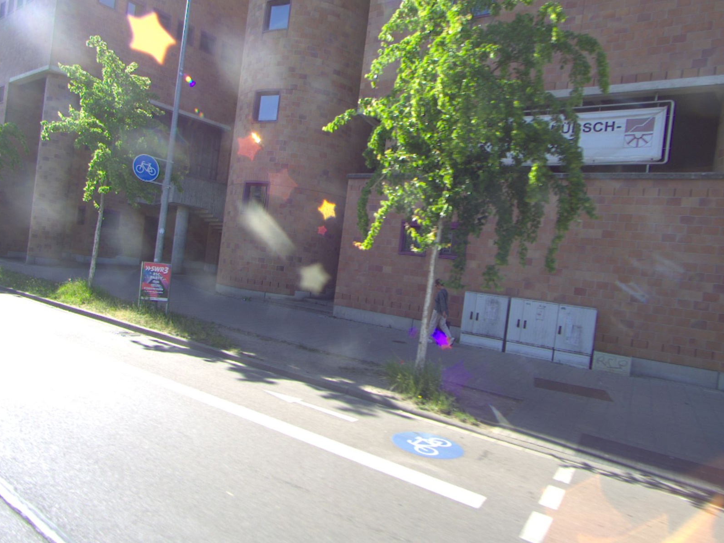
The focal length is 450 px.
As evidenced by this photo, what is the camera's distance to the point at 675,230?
1005cm

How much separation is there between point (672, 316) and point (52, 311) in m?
14.2

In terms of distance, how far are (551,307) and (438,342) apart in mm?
2927

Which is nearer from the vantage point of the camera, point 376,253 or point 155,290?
point 155,290

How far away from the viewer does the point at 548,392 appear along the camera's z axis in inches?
298

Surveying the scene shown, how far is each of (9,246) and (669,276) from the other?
28.2 m

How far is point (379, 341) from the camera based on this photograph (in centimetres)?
1090

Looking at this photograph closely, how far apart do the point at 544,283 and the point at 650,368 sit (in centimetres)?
293

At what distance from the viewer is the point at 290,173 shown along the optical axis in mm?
16457

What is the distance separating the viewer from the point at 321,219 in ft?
54.9

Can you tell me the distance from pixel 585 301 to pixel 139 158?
438 inches

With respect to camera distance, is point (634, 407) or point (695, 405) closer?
point (634, 407)

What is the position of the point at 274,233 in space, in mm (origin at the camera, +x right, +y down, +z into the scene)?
(-3200, -1342, 16430)

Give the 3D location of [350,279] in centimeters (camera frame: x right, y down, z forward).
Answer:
(-35, 25, 1428)

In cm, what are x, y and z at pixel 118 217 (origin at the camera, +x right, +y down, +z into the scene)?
(-1373, -290, 2539)

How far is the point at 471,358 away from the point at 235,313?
22.7ft

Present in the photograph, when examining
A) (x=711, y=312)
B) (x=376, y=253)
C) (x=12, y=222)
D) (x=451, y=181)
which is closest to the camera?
(x=451, y=181)

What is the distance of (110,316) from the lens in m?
10.1

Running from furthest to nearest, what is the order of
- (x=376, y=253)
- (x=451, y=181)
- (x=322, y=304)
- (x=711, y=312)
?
(x=322, y=304)
(x=376, y=253)
(x=711, y=312)
(x=451, y=181)

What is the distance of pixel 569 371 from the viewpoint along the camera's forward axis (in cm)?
972

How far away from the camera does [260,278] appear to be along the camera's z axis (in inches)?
649

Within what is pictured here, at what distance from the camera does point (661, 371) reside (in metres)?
9.98
